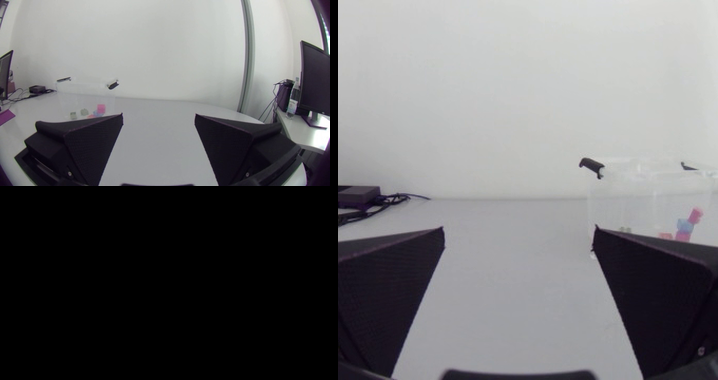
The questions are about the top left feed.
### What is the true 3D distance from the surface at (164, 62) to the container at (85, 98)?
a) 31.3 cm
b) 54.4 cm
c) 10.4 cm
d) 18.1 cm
b

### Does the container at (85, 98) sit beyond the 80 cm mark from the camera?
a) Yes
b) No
b

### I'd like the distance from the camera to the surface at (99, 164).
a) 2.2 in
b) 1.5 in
a

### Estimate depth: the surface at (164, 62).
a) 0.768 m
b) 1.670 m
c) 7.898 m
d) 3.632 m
a

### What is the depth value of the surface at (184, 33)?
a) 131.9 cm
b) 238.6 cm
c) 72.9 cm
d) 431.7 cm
c

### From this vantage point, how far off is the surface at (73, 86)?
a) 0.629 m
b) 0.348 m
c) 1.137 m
b

